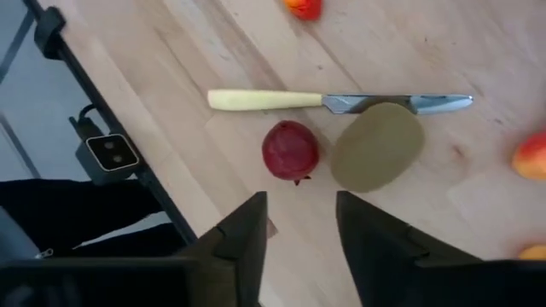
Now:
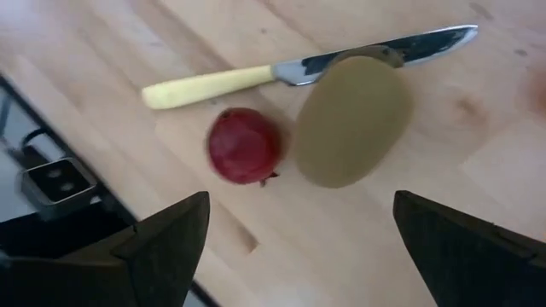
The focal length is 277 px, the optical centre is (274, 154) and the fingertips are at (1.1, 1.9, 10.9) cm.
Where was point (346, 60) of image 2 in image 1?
[382, 104]
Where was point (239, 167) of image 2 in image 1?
[286, 166]
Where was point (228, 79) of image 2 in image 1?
[286, 98]
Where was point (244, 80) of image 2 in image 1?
[298, 101]
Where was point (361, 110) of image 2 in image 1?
[389, 140]
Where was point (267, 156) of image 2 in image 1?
[309, 162]
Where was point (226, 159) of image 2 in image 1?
[278, 158]
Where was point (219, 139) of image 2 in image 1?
[276, 142]
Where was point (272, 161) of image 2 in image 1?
[311, 166]
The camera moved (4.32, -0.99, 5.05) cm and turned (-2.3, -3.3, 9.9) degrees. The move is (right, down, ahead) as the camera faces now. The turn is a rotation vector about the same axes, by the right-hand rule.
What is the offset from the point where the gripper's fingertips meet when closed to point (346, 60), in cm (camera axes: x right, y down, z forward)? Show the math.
In image 1: (382, 104)
Lens distortion: small
Corrected for the turn = (382, 104) rotated by (2.3, 3.3, -9.9) degrees = (390, 71)
Shift in x = 390 − 346 = 44 px
Pixels from centre = 390 − 274 = 116 px
Depth = (focal length × move right − pixels from centre × move ahead) / shift = (277 × 4.32 − 116 × 5.05) / 44 = (1196.64 − 585.8) / 44 = 610.84 / 44 = 13.9 cm
Right of the camera = (x − centre x) × depth / focal length = (346 − 274) × 13.9 / 277 = 3.6 cm
Down from the camera = (y − centre y) × depth / focal length = (60 − 154) × 13.9 / 277 = -4.7 cm
Offset = (right, down, depth) − fingertips = (3.6, -4.7, 13.9) − (1.1, 1.9, 10.9) = (2.5, -6.6, 3.0) cm
If I closed now, would that point be between the fingertips? no
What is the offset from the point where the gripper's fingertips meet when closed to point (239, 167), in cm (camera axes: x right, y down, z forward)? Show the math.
In image 1: (286, 166)
Lens distortion: small
Corrected for the turn = (286, 166) rotated by (2.3, 3.3, -9.9) degrees = (303, 151)
Shift in x = 303 − 239 = 64 px
Pixels from centre = 303 − 274 = 29 px
Depth = (focal length × move right − pixels from centre × move ahead) / shift = (277 × 4.32 − 29 × 5.05) / 64 = (1196.64 − 146.45) / 64 = 1050.19 / 64 = 16.4 cm
Right of the camera = (x − centre x) × depth / focal length = (239 − 274) × 16.4 / 277 = -2.1 cm
Down from the camera = (y − centre y) × depth / focal length = (167 − 154) × 16.4 / 277 = 0.8 cm
Offset = (right, down, depth) − fingertips = (-2.1, 0.8, 16.4) − (1.1, 1.9, 10.9) = (-3.2, -1.1, 5.5) cm
If I closed now, would that point be between the fingertips? no
